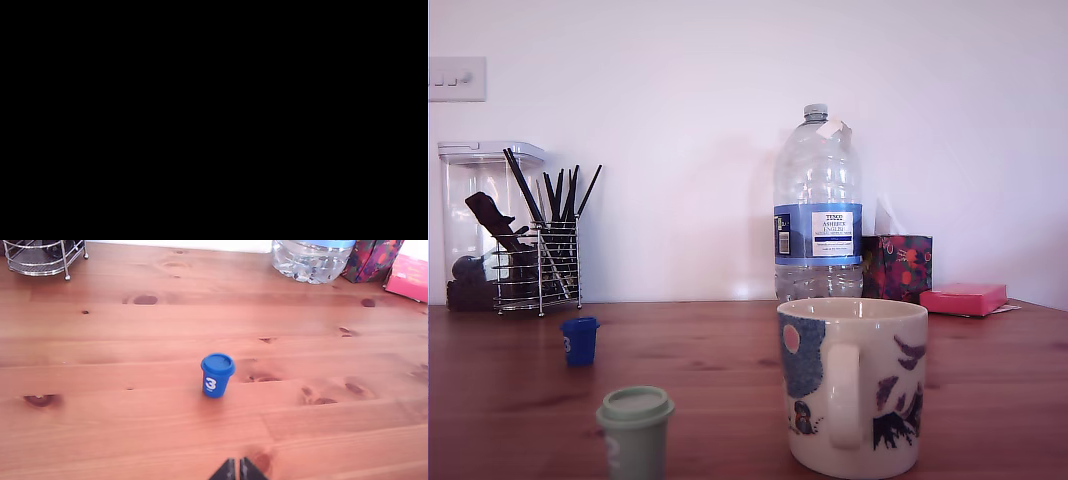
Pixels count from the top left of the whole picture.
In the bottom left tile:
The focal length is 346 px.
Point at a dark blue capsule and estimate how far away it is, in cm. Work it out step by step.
Location: (217, 375)
Opposite edges: (218, 353), (218, 398)
Apparent span = 398 - 353 = 45 px
Actual span ≈ 4.6 cm
Distance from the camera = focal length * actual span / apparent span = 346 * 4.6 / 45 = 35.4 cm
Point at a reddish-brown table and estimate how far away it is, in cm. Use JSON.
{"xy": [127, 420], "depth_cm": 31.6}
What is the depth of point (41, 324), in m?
0.38
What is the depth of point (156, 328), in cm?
41.7
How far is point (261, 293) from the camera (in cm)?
52.8
